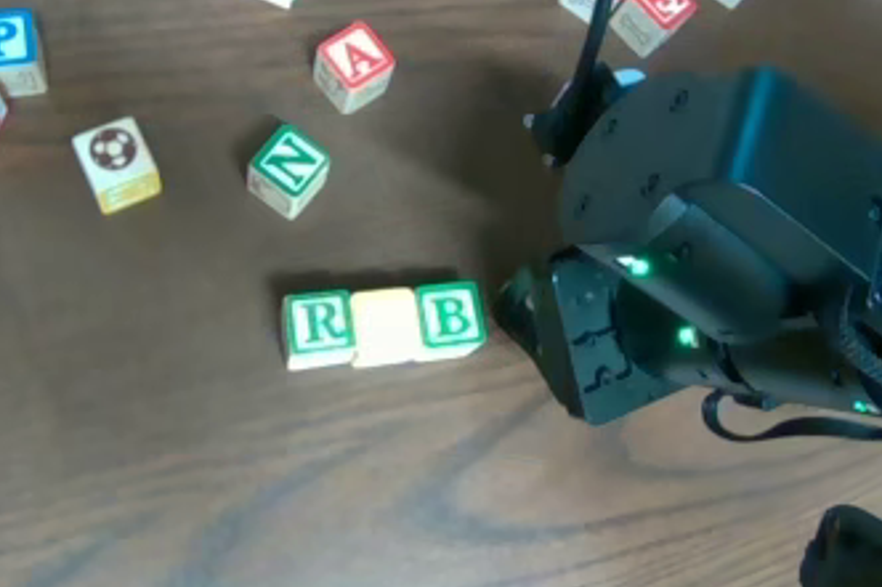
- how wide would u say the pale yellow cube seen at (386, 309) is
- 3 centimeters
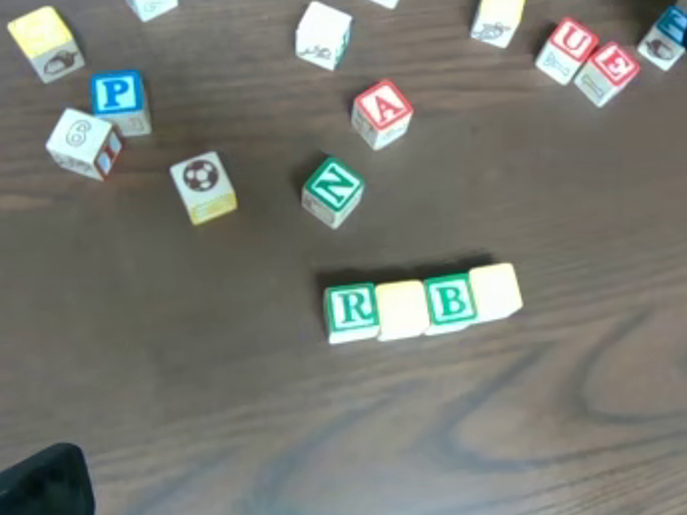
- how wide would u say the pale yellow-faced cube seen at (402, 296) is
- 3 centimeters
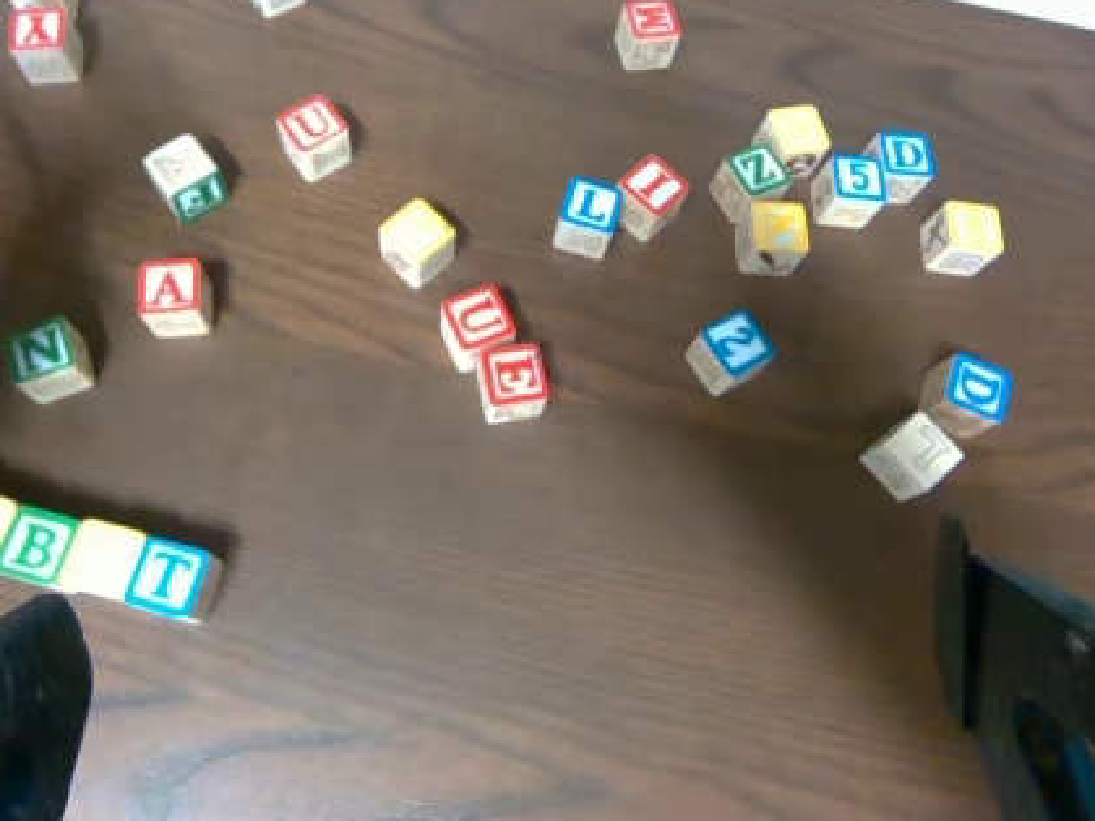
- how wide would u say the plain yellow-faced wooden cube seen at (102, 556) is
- 3 centimeters
